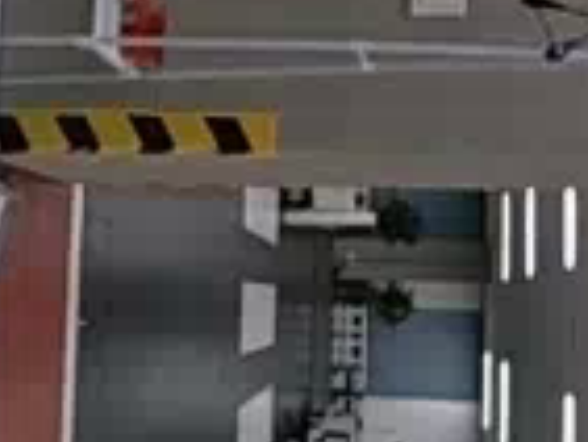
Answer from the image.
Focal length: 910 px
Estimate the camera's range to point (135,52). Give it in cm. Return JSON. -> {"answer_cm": 201.0}
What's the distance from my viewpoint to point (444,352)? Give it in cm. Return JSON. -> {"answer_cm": 1069.8}
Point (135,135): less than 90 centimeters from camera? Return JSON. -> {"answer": false}
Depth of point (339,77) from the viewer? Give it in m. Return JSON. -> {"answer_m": 2.125}
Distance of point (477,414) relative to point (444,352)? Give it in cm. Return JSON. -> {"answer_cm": 77.9}
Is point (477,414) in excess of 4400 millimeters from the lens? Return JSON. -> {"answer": true}
